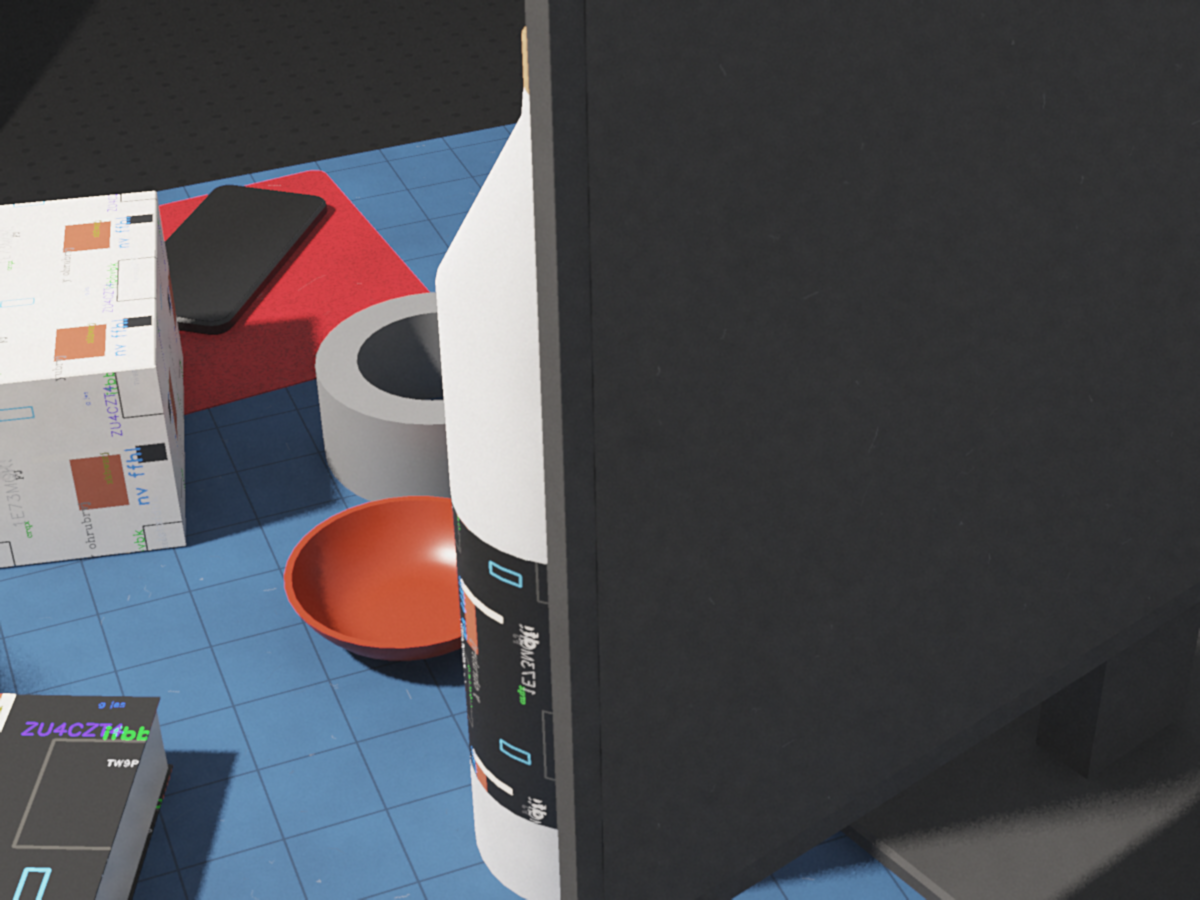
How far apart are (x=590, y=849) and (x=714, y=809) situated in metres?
0.046

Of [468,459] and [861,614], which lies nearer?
[861,614]

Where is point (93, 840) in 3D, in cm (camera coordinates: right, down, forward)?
(-17.4, 13.4, 69.4)

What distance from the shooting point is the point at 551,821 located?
68.7 centimetres

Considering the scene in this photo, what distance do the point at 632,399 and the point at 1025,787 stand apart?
0.336m

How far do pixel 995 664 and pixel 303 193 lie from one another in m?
0.614

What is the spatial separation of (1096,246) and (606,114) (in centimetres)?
19.9

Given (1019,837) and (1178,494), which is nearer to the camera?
(1178,494)

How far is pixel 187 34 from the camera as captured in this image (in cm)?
343.3

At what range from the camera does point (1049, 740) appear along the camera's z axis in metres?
0.755

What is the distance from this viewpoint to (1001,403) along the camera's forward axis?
1.890ft

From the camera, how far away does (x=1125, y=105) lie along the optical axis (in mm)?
549

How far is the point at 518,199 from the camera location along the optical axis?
0.577 metres

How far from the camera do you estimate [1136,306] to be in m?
0.599

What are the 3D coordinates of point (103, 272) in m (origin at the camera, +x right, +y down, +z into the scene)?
(-0.220, -0.079, 0.895)

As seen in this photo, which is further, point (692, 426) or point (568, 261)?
point (692, 426)

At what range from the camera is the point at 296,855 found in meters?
0.735
